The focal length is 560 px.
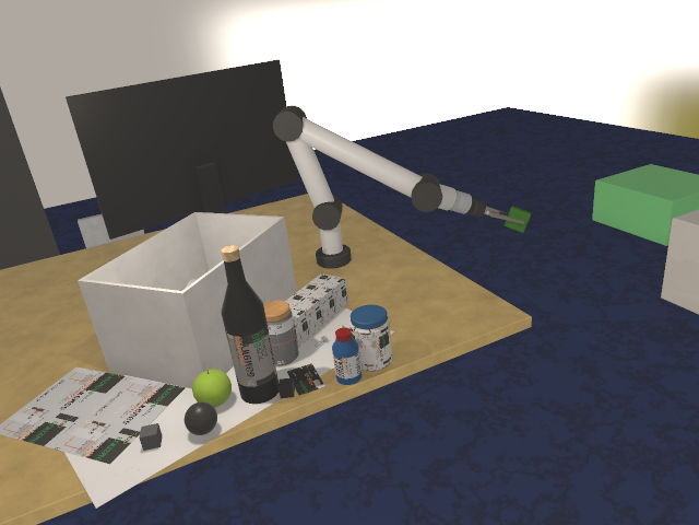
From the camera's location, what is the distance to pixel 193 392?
1034 mm

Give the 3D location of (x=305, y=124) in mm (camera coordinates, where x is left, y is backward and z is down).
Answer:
(110, -1399, -344)

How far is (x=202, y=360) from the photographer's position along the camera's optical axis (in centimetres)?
107.5

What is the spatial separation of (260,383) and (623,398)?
152.7cm

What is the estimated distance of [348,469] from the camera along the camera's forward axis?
1846 mm

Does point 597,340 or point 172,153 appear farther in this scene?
point 597,340

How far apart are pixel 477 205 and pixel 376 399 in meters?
1.028

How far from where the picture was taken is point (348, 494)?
1753 mm

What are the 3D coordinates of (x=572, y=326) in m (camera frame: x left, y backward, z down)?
(-0.976, -2.455, 0.279)

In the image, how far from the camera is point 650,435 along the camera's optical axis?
6.036 ft

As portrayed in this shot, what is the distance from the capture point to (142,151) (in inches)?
58.91

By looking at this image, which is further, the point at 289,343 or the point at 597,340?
the point at 597,340

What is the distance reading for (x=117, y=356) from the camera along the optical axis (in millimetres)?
1166

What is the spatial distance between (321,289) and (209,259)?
1.148 feet

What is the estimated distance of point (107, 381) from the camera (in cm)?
117.1

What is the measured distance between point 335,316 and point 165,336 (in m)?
0.397

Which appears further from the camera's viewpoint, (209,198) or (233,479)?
(233,479)
